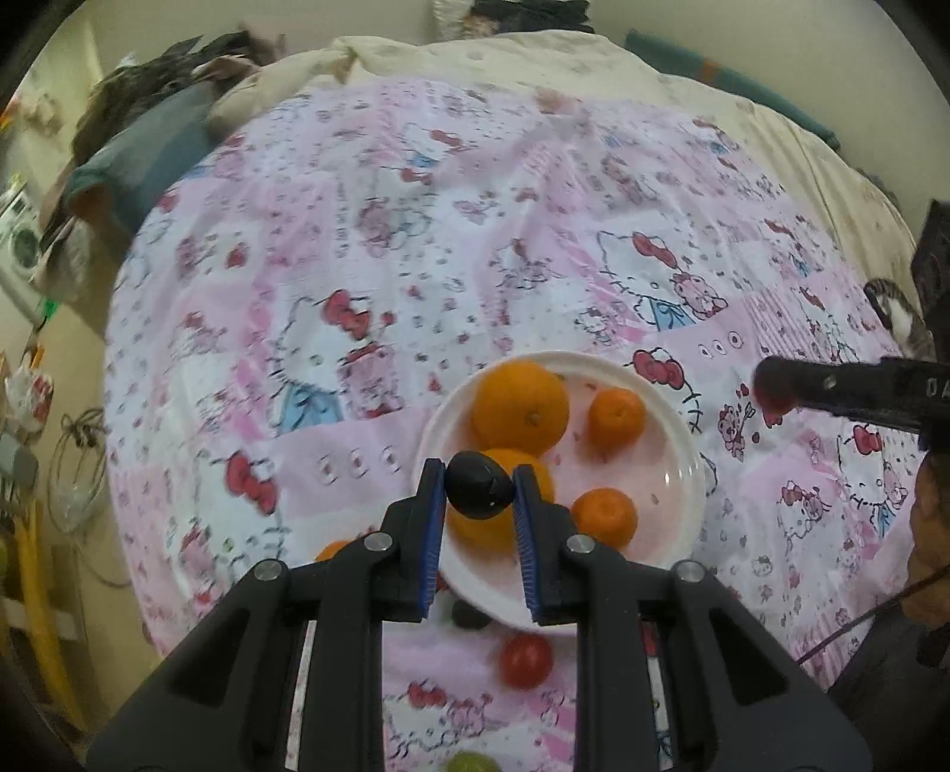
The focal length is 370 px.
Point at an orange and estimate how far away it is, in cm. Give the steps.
Location: (522, 408)
Edge pixels: (475, 398), (568, 414)
Apparent size = √((568 - 475)² + (414 - 398)²) = 94 px
Real size ≈ 6.1 cm
Depth = focal length · real size / apparent size = 370 · 6.1 / 94 = 24.0 cm
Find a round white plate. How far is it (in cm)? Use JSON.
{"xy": [661, 472], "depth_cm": 24.1}
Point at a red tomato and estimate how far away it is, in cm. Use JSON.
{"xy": [526, 660], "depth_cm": 16.6}
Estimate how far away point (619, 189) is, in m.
0.382
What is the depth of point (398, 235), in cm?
35.1
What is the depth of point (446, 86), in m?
0.521
